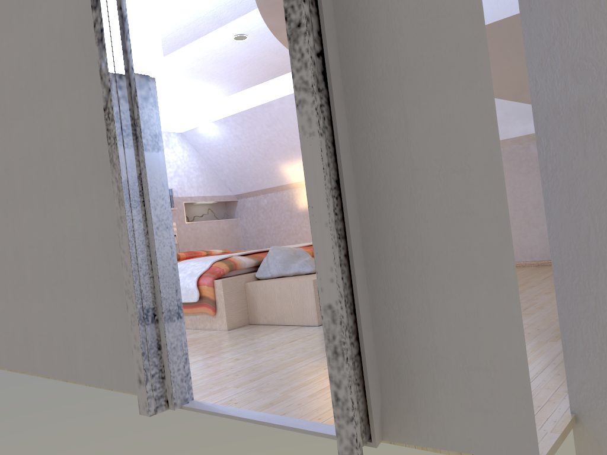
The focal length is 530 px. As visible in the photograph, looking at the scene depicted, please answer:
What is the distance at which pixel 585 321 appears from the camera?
1.48 m

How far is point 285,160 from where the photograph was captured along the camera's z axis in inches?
272

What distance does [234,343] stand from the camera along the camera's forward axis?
3.17m

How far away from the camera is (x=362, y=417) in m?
1.49

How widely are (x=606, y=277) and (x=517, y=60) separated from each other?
12.3ft

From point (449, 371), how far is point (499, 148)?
59 centimetres

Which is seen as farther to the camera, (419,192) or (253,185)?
(253,185)

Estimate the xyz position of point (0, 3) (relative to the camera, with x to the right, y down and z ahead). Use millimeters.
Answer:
(-1717, -1271, 2977)

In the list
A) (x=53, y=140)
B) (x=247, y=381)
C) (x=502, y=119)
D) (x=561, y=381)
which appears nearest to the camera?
(x=561, y=381)

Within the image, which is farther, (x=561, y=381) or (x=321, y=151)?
(x=561, y=381)

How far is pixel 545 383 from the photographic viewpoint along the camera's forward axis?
181cm

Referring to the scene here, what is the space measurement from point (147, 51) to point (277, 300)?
1.99 m

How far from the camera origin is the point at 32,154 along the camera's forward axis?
2847 mm

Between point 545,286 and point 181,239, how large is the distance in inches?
186

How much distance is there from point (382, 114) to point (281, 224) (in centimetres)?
605

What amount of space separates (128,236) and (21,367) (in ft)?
5.69

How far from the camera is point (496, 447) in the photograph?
1.31 m

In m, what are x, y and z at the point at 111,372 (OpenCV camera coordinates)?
(-0.90, 0.68, 2.48)

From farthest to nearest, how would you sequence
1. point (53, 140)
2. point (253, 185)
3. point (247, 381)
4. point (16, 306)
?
1. point (253, 185)
2. point (16, 306)
3. point (53, 140)
4. point (247, 381)

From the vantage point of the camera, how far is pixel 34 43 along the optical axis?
2748 millimetres

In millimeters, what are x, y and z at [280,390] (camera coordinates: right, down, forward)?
(-94, 651, 2104)

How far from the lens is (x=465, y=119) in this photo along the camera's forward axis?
1.30 m

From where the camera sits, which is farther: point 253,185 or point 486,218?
point 253,185
